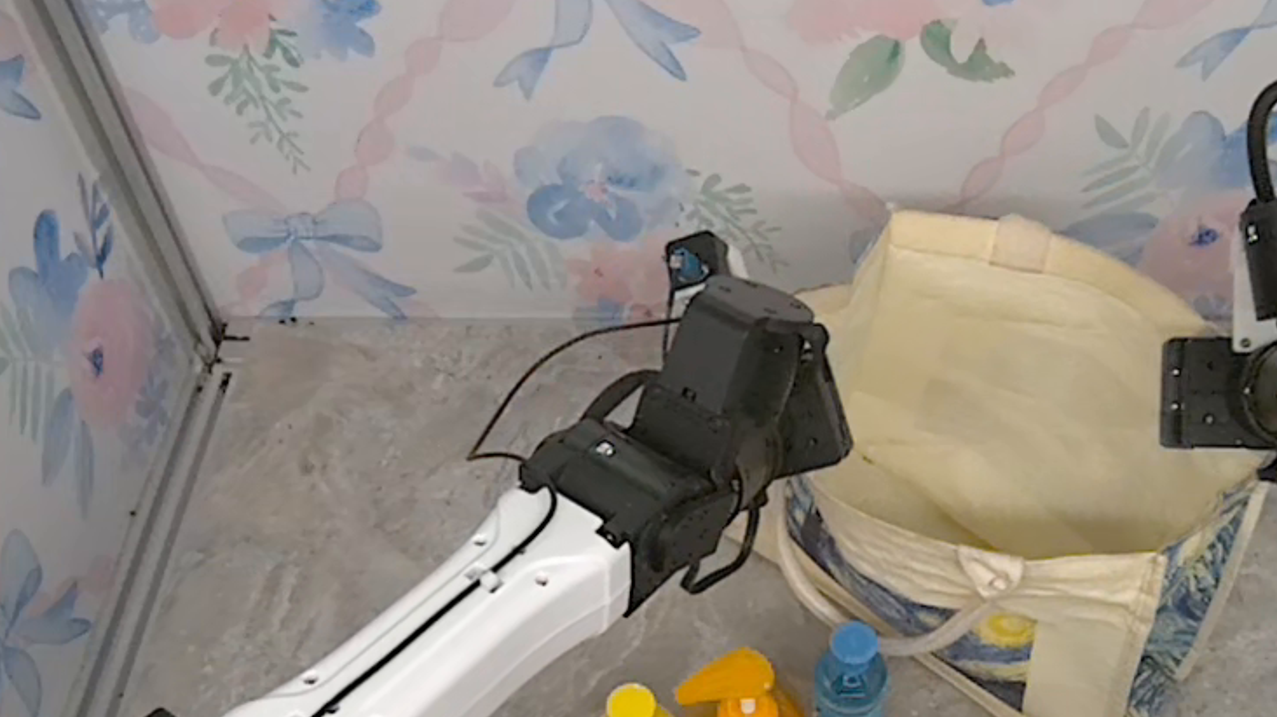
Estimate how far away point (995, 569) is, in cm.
74.8
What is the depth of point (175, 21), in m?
1.02
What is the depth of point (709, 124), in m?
1.11
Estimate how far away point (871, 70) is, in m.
1.07
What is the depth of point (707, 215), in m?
1.19
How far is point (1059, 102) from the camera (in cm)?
109.1
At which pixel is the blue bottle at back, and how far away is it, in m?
(850, 691), 0.859 m
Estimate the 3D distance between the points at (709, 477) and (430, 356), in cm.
66.0
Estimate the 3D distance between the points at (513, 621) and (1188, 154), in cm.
83.6
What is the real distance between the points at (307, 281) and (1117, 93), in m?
0.75
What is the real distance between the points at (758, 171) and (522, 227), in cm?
22.3
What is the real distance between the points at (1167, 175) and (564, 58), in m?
0.53
